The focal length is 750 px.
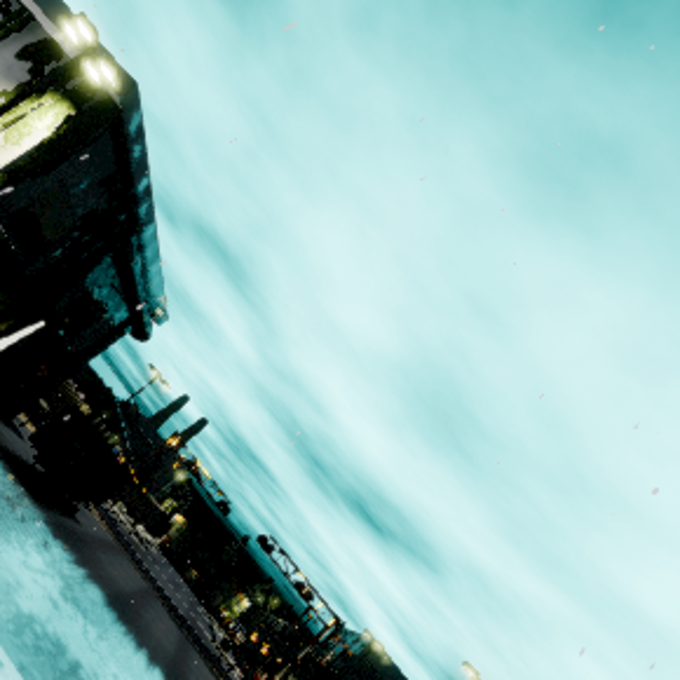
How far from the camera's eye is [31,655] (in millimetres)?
13080

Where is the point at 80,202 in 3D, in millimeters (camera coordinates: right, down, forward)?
(-10091, -5275, 27433)

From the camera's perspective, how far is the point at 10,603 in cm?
1416

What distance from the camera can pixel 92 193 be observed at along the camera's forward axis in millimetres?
27562

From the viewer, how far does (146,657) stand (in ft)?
86.9

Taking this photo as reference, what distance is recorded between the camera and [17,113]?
71.6 feet

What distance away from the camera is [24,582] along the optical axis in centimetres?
1660

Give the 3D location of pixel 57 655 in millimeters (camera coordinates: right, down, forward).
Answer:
(-6043, 6672, 14831)

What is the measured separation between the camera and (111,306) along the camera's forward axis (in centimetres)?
3792

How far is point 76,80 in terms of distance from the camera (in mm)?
23118

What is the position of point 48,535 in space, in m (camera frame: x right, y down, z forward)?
(-10.45, 6.93, 24.86)

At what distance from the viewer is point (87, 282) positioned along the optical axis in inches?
1319
